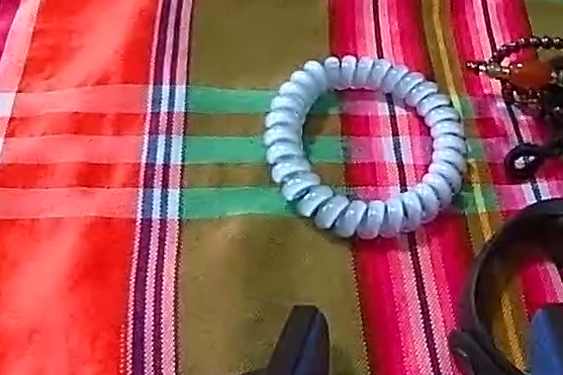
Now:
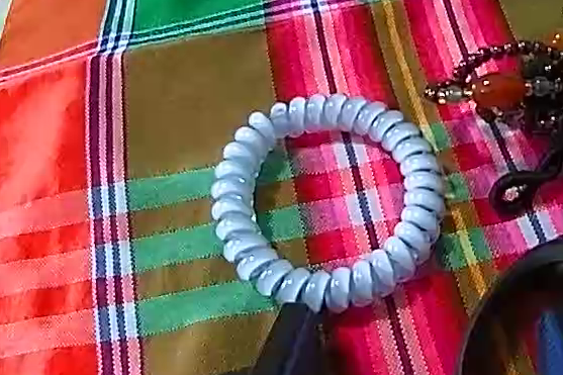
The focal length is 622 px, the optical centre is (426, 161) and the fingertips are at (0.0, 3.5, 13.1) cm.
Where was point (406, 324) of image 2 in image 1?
[423, 254]
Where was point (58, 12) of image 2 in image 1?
out of view
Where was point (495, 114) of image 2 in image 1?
[514, 99]
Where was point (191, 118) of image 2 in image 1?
[252, 48]
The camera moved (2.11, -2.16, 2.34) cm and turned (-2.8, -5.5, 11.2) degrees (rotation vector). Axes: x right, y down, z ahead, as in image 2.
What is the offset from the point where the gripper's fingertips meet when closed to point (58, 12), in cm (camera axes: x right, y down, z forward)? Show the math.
In image 1: out of view, so can't triangulate
Estimated depth ≈ 17.7 cm
Right of the camera ≈ -12.3 cm
Down from the camera ≈ -5.0 cm
From the fingertips = (right, down, depth) - fingertips = (-12.3, -5.0, 17.7) - (0.0, 3.5, 13.1) = (-12.3, -8.5, 4.6) cm
Would closing now pinch that exact spot? no
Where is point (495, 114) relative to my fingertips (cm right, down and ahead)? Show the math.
In image 1: (514, 99)
Lens distortion: small
Corrected for the turn = (514, 99) rotated by (2.8, 5.5, -11.2) degrees = (559, 45)
Parallax in y = 45 - 114 = -69 px
Pixels from centre = 45 - 161 = -116 px
Depth = (focal length · move down - pixels from centre · move ahead) / parallax = (622 · (-2.16) - (-116) · 2.34) / (-69) = (-1343.52 - (-271.44)) / (-69) = -1072.08 / (-69) = 15.5 cm
Right of the camera = (x - centre x) · depth / focal length = (495 - 426) · 15.5 / 622 = 1.7 cm
Down from the camera = (y - centre y) · depth / focal length = (114 - 161) · 15.5 / 622 = -1.2 cm
From the fingertips = (right, down, depth) - fingertips = (1.7, -1.2, 15.5) - (0.0, 3.5, 13.1) = (1.7, -4.7, 2.4) cm
Would closing now pinch that exact spot? no
